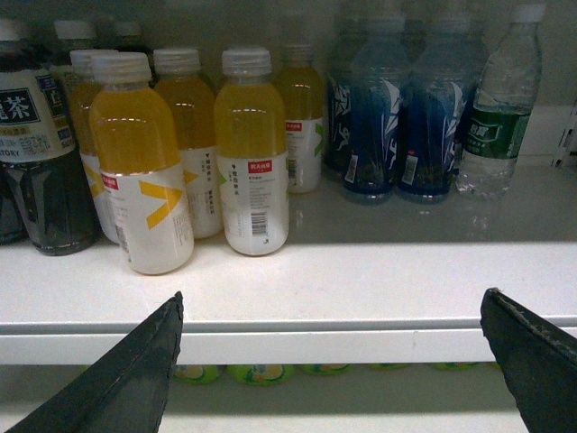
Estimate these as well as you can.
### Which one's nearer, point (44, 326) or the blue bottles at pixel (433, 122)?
Point (44, 326).

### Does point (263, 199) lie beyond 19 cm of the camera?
Yes.

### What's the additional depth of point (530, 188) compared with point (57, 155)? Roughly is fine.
19 cm.

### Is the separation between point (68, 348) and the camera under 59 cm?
Yes.

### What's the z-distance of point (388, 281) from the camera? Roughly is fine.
34 cm.

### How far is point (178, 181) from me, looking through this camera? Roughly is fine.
32 cm.

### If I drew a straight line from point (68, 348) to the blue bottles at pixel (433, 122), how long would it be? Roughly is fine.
43 cm.

